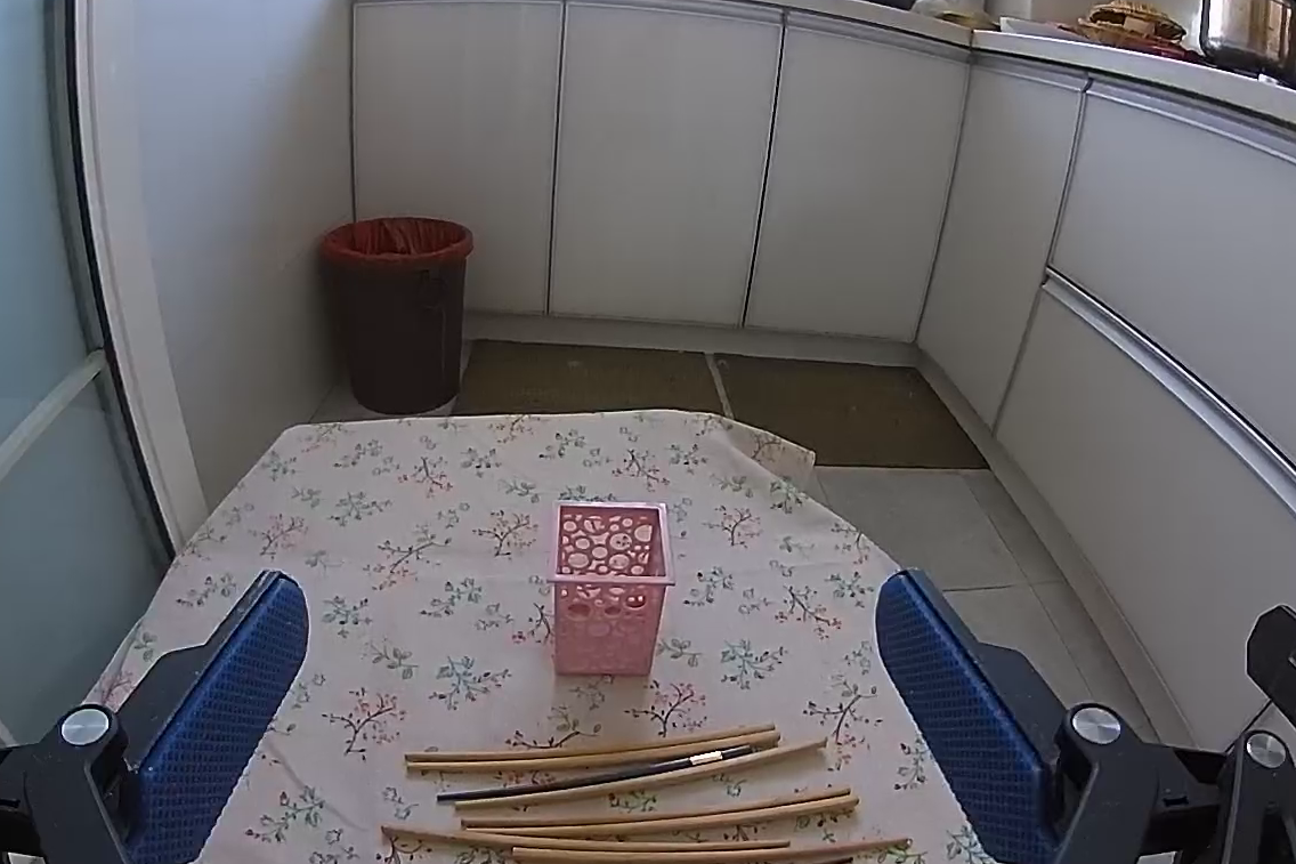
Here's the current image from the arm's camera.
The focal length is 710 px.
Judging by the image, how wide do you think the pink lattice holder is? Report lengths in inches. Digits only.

2.7

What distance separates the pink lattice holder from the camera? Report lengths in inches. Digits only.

19.1

